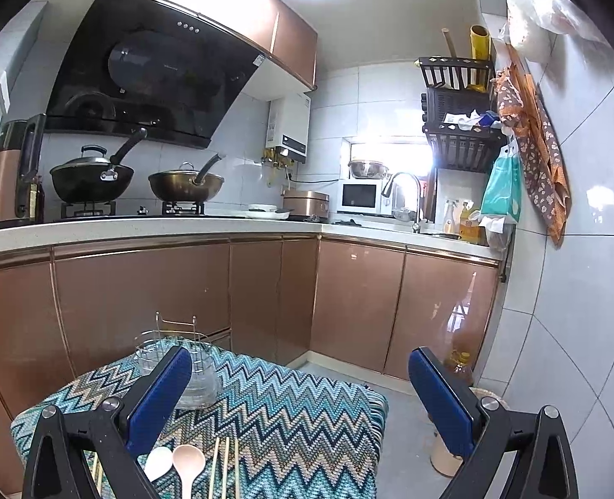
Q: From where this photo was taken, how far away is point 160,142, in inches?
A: The depth is 41.7 inches.
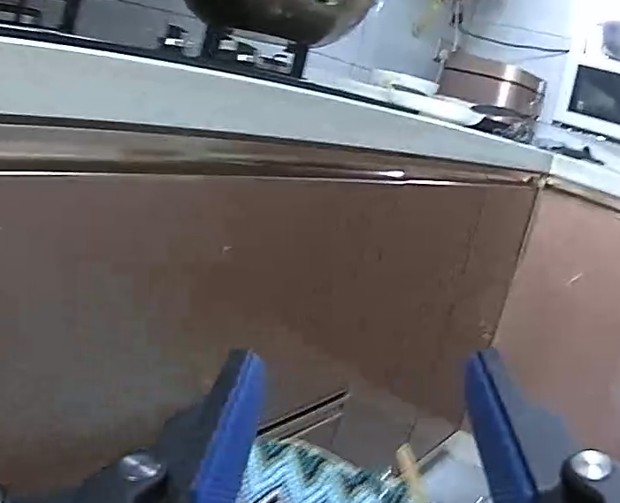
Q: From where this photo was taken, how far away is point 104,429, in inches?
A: The depth is 17.0 inches.
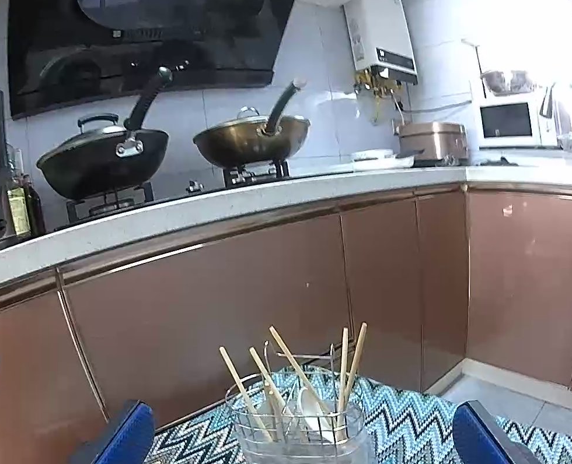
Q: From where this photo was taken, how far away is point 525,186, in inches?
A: The depth is 36.6 inches.
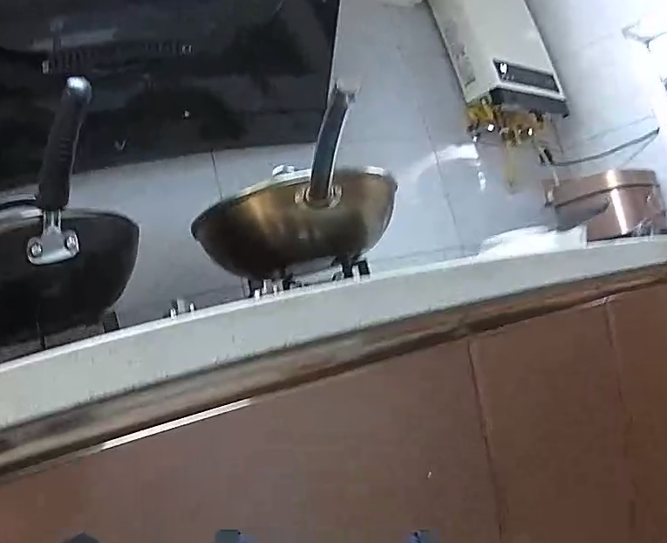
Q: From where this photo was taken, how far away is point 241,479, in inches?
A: The depth is 16.5 inches.
